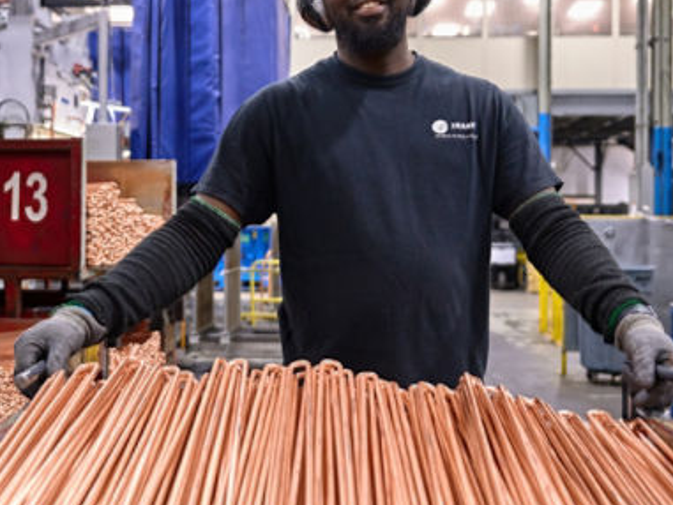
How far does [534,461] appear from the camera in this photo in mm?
873

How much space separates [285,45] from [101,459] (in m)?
6.84

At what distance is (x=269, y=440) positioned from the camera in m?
0.92

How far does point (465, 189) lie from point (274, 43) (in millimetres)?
4884

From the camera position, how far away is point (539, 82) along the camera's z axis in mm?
15361

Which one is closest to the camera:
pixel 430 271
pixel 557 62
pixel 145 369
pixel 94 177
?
pixel 145 369

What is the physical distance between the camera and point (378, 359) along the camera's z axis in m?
1.85

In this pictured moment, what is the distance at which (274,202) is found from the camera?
1959mm

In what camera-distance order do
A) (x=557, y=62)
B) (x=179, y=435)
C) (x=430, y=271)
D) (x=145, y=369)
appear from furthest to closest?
(x=557, y=62), (x=430, y=271), (x=145, y=369), (x=179, y=435)

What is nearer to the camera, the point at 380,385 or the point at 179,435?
the point at 179,435

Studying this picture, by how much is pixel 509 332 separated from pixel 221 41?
258 inches

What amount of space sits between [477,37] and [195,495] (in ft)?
55.3

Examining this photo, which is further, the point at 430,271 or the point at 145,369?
the point at 430,271

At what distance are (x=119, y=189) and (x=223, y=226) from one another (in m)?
3.62

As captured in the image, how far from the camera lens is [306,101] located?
1.91 meters

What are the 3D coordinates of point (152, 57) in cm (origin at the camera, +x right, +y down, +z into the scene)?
(-154, -164, 601)

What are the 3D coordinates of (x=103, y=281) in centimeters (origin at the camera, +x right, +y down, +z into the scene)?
(-48, 6, 150)

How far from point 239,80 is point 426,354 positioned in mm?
4674

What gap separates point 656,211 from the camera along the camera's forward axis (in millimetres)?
9414

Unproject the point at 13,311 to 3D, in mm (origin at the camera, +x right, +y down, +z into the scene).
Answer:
(-1466, 264, 3304)

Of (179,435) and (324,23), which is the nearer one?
(179,435)

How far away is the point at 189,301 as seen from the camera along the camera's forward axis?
808 centimetres

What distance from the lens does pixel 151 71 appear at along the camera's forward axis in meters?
6.03
